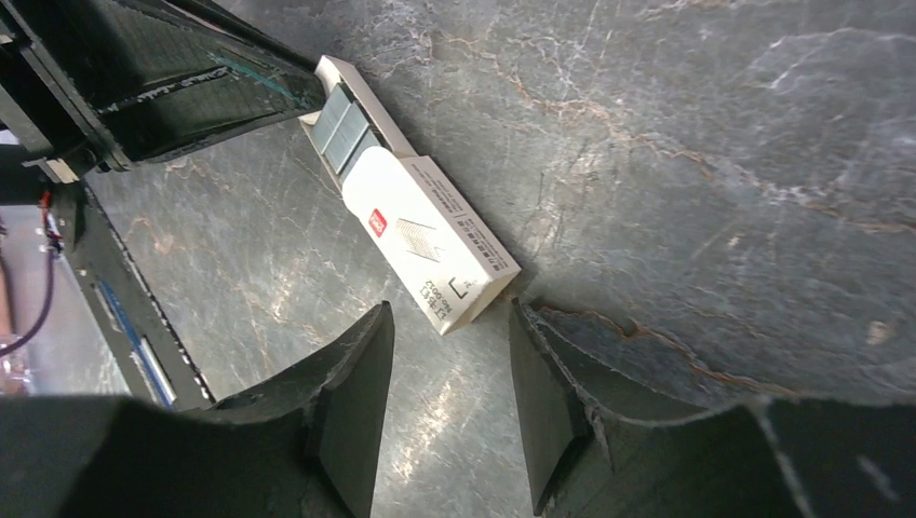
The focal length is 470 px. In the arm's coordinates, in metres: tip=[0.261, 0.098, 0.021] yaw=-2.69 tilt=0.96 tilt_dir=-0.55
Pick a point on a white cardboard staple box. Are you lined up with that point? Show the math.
White cardboard staple box: pixel (449, 259)
Where the gripper would land if lowered straight down: (450, 312)
Error right in the picture ≈ 0.002 m
Error up in the picture ≈ 0.017 m
Picture right, in the arm's axes = (cos(yaw), sin(yaw)) = (cos(-2.69), sin(-2.69)) = (-0.900, -0.436)
Picture up, in the arm's axes = (-sin(yaw), cos(yaw)) = (0.436, -0.900)
Move = error right × picture right + error up × picture up = 0.002 × (-0.900, -0.436) + 0.017 × (0.436, -0.900) = (0.006, -0.016) m
Goal = tip + move = (0.261, 0.098) + (0.006, -0.016) = (0.267, 0.082) m
Length of the move = √(0.006² + (-0.016)²) = 0.017 m
Lined up (within 0.02 m)? 0.017 < 0.02, so yes
